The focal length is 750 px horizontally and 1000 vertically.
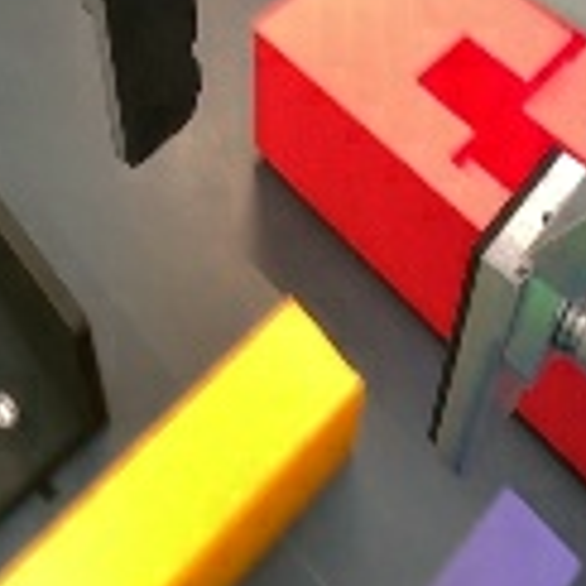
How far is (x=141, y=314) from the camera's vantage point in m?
0.316

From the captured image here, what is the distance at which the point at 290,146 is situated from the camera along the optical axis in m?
0.340

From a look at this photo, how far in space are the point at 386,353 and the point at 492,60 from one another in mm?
101

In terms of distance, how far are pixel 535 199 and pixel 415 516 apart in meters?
0.175

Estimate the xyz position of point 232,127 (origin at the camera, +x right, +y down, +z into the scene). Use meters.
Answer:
(-0.030, -0.060, 0.375)

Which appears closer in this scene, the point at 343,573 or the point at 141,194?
the point at 343,573

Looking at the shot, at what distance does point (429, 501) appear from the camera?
27.9cm

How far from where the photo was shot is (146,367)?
11.92 inches

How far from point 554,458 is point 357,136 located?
0.121 meters

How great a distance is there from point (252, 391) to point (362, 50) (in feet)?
0.415

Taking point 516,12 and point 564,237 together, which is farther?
point 516,12

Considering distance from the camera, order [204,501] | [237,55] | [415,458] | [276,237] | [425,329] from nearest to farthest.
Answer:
[204,501] < [415,458] < [425,329] < [276,237] < [237,55]

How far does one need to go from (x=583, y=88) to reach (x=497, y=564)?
16.8 centimetres

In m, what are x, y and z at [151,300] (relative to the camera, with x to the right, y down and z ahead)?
(-0.061, 0.003, 0.320)

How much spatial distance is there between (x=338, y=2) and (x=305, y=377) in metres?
0.139

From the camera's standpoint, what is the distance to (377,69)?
315 millimetres

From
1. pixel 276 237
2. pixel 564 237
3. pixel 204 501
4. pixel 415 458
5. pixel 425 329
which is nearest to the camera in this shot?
pixel 564 237

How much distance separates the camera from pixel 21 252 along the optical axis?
26.5cm

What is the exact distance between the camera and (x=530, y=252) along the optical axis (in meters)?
0.112

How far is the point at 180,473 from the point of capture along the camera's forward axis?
23.8 centimetres

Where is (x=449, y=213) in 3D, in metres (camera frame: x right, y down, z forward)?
(0.057, -0.021, 0.282)

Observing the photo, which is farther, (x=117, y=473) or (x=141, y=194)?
(x=141, y=194)

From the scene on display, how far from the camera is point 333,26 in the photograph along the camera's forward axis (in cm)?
32.7
